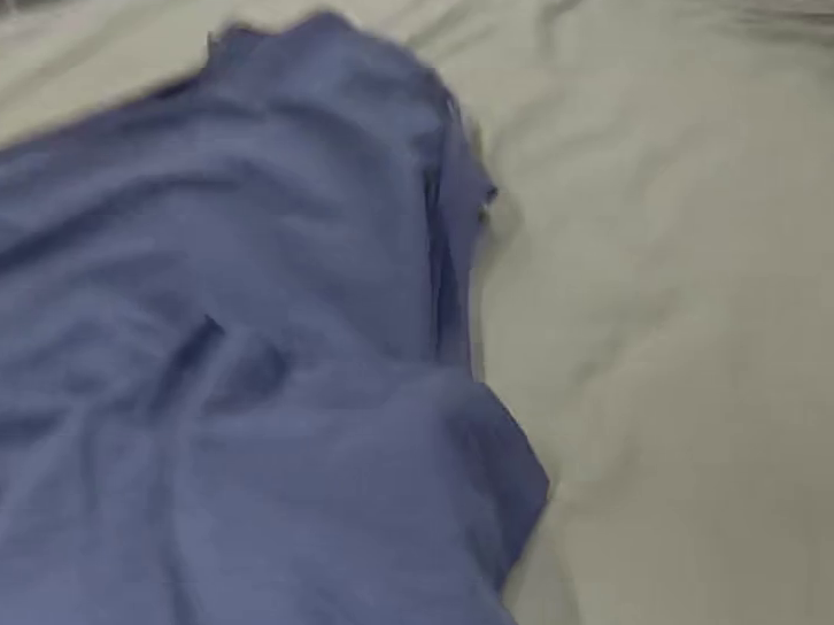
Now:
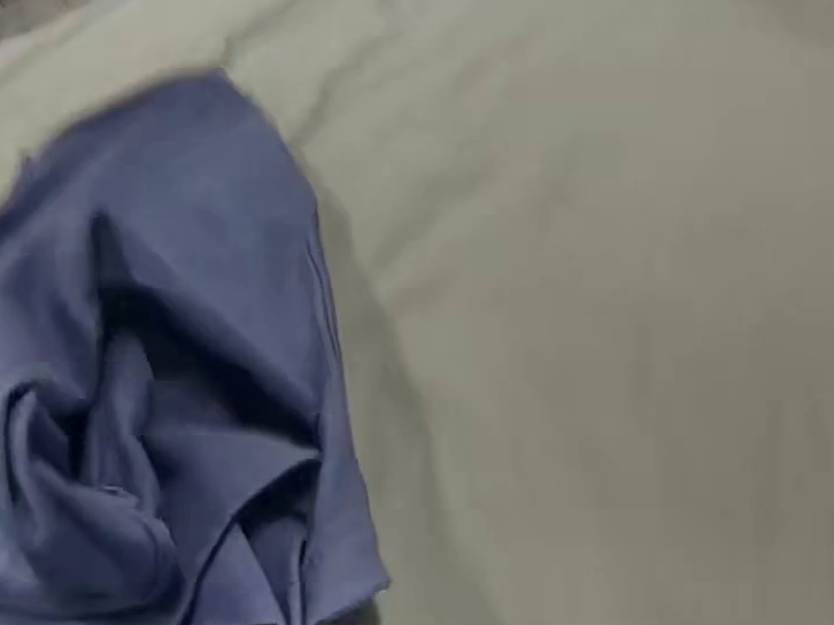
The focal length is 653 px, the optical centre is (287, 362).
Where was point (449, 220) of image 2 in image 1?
[637, 361]
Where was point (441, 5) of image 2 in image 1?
[601, 70]
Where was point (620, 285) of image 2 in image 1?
[807, 488]
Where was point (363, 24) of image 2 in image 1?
[517, 72]
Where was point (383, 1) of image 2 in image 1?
[535, 49]
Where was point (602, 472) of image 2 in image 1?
out of view
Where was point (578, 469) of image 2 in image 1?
out of view
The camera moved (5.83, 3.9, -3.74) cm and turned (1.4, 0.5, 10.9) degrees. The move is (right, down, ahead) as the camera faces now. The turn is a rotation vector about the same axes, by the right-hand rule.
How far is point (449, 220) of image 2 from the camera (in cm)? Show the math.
Match in image 1: (637, 361)
Lens distortion: too large to triangulate
Estimated depth ≈ 25.7 cm
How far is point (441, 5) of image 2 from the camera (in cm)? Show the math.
Match in image 1: (601, 70)
Lens distortion: too large to triangulate
Estimated depth ≈ 44.4 cm
